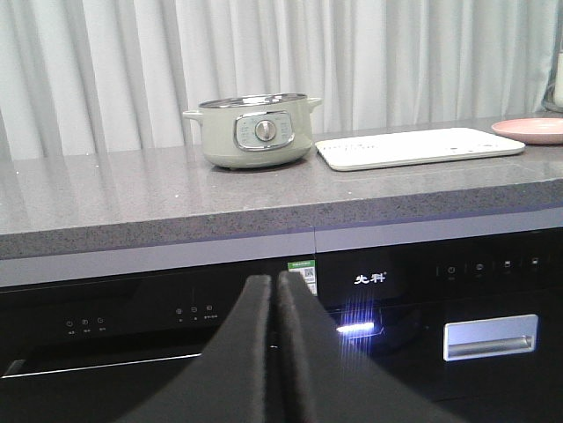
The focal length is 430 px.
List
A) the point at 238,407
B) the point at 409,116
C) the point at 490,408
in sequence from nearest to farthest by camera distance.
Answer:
the point at 238,407, the point at 490,408, the point at 409,116

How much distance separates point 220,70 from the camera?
1.235 m

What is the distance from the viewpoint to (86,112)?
4.077 ft

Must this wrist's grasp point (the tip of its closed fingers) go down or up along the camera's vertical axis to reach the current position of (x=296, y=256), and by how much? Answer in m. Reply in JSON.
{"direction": "down", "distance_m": 0.075}

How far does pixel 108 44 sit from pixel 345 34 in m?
0.648

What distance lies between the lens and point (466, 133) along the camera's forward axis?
3.363 feet

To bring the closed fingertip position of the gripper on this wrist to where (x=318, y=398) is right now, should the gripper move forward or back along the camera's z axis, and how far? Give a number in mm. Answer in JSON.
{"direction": "back", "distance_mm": 57}

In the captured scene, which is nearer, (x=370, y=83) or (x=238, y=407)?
(x=238, y=407)

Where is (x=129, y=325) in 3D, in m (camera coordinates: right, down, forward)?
(-0.232, 0.218, 0.712)

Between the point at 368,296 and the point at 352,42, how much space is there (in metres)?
0.770

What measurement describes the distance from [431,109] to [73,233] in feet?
3.408

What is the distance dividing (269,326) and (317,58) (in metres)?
1.201

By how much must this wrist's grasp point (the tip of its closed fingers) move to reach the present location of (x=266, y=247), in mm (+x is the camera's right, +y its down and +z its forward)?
(-8, 58, 570)

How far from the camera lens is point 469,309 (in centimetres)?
74.4

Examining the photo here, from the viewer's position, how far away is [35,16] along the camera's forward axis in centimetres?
116.6

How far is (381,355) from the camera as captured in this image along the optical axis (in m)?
0.760

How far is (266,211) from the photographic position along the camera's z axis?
66.3cm

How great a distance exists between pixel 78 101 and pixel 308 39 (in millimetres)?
667

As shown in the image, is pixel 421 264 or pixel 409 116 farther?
pixel 409 116

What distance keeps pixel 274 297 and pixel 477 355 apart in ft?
2.621

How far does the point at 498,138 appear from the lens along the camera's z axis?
0.914 meters

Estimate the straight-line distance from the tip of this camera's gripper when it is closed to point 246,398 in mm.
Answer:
57

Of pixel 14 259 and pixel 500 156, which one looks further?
pixel 500 156

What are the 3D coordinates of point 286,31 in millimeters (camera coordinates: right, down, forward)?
(39, -433, 1178)

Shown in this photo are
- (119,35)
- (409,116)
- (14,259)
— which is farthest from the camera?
(409,116)

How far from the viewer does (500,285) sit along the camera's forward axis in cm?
73.5

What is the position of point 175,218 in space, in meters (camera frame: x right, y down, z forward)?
(-0.146, 0.041, 0.659)
